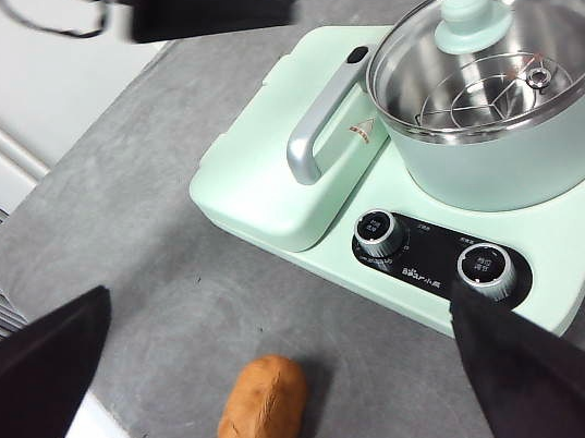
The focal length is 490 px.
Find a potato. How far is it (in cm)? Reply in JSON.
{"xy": [263, 415], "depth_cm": 35.6}
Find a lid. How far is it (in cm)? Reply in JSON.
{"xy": [492, 56], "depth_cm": 32.3}
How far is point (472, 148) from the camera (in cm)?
30.7
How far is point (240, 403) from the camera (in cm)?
36.8
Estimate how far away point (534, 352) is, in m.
0.087
